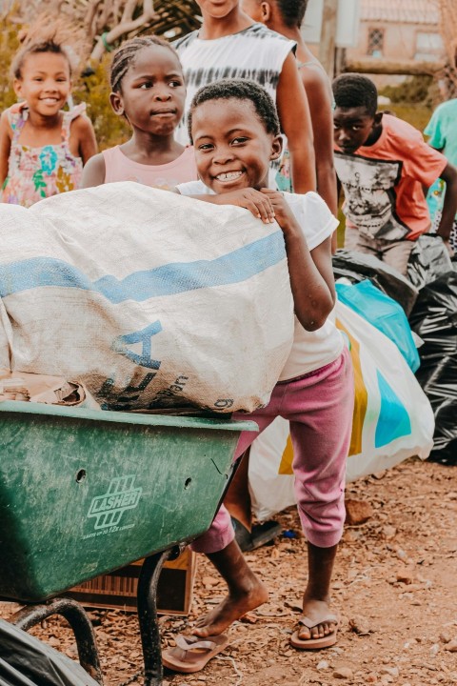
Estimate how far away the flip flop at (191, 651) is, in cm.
287.1
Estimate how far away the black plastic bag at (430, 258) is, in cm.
518.8
